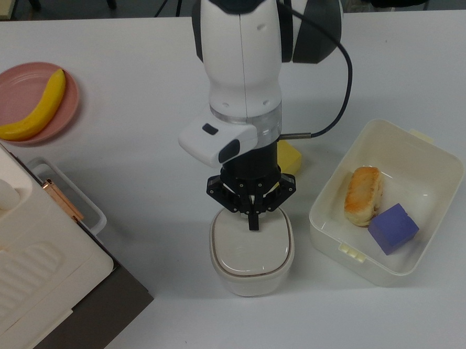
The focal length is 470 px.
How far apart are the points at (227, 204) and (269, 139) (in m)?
0.147
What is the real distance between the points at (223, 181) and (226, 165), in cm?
4.1
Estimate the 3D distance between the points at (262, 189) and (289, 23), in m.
0.219
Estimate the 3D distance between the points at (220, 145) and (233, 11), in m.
0.144
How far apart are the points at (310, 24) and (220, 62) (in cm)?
13.2
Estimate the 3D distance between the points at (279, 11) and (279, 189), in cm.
23.5
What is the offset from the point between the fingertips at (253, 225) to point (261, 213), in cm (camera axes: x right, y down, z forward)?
1.3, -2.1, -3.6
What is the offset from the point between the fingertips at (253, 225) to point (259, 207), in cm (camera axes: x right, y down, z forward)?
1.1, -2.9, -4.4
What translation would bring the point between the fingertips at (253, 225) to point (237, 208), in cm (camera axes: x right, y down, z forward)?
-2.2, -2.9, -4.4
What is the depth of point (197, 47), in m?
0.555
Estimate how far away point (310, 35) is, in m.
0.558
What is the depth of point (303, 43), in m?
0.565
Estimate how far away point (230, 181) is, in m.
0.642
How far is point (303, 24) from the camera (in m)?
0.551
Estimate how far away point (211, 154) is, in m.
0.523
